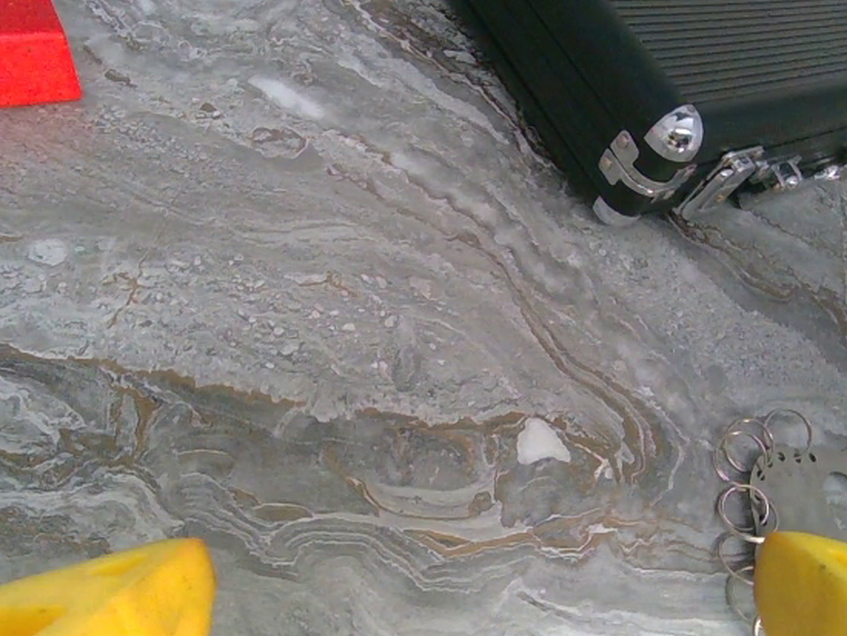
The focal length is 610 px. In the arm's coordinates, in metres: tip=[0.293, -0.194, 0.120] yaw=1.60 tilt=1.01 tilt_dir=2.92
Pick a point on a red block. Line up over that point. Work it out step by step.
Red block: at (22, 56)
Spot straight below the gripper: (354, 624)
Gap right in the picture ≈ -0.132 m
Gap up in the picture ≈ 0.166 m
Picture right, in the arm's axes = (cos(yaw), sin(yaw)) = (cos(1.60), sin(1.60)) = (-0.029, 1.000)
Picture up, in the arm's axes = (-sin(yaw), cos(yaw)) = (-1.000, -0.029)
Move = gap right × picture right + gap up × picture up = -0.132 × (-0.029, 1.000) + 0.166 × (-1.000, -0.029) = (-0.162, -0.137) m
Goal = tip + move = (0.293, -0.194) + (-0.162, -0.137) = (0.131, -0.331) m
Length of the move = √((-0.162)² + (-0.137)²) = 0.212 m
Lined up already (within 0.02 m)? 0.212 ≥ 0.02, so no
